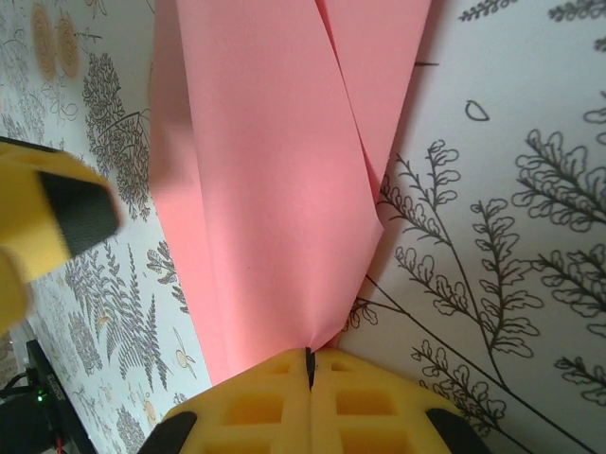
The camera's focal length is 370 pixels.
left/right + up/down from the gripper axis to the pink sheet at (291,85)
0.4 cm to the left and 6.6 cm up
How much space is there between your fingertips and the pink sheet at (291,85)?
6.7 cm
